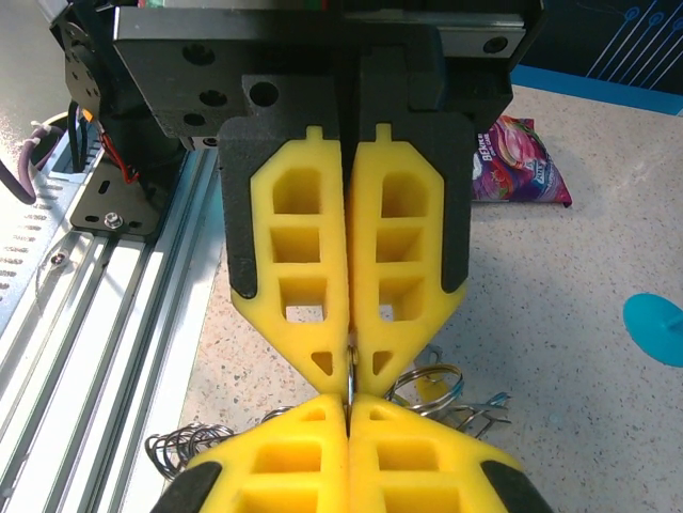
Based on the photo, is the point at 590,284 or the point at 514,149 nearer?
the point at 590,284

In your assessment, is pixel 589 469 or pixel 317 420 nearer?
pixel 317 420

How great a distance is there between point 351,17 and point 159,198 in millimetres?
319

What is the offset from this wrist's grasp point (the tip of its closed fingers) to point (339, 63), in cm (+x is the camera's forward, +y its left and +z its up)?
(0.2, 0.2, 8.0)

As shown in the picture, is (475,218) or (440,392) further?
(475,218)

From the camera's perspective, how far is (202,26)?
87mm

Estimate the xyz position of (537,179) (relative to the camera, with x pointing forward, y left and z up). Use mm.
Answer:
(442, -207, 87)

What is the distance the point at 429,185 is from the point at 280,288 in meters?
0.040

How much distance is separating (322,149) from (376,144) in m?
0.012

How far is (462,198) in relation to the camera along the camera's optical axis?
93 millimetres

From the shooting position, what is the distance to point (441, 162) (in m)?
0.092

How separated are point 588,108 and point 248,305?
659 mm

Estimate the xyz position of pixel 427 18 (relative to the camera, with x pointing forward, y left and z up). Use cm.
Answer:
(9.8, -2.0, 5.7)

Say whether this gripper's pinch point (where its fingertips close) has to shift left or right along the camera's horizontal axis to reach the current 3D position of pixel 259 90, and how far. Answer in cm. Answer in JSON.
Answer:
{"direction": "left", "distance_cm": 2.0}

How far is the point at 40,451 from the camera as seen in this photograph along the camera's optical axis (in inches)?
10.19

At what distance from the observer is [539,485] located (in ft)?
0.981

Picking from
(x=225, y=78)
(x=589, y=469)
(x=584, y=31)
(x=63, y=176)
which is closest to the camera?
(x=225, y=78)

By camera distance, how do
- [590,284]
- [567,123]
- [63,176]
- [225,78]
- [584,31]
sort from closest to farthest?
1. [225,78]
2. [63,176]
3. [590,284]
4. [567,123]
5. [584,31]

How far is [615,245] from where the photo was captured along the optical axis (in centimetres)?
44.6

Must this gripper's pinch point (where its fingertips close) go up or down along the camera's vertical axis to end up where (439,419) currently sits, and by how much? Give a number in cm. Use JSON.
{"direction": "down", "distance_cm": 8.4}

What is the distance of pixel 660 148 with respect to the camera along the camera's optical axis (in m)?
0.564

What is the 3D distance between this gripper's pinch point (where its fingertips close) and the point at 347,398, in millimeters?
4

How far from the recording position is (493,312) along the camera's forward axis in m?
0.373

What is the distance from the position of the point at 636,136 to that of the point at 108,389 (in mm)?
685

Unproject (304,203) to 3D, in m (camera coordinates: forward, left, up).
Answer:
(0.098, 0.009, 0.013)

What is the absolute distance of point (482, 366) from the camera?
1.124 feet

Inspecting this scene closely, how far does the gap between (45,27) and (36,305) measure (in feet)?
1.228
